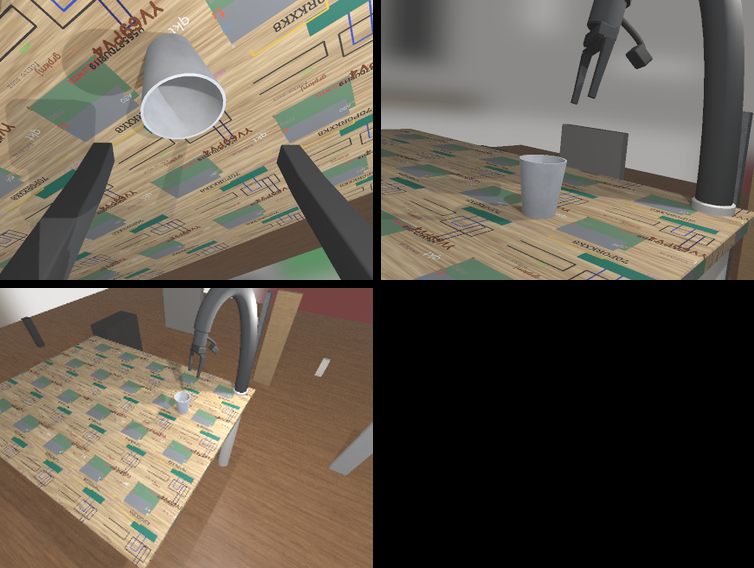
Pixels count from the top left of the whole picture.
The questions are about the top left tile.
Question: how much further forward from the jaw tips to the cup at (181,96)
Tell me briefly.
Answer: Approx. 0.193 meters.

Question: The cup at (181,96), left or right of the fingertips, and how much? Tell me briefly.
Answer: Probably 0.006 meters left.

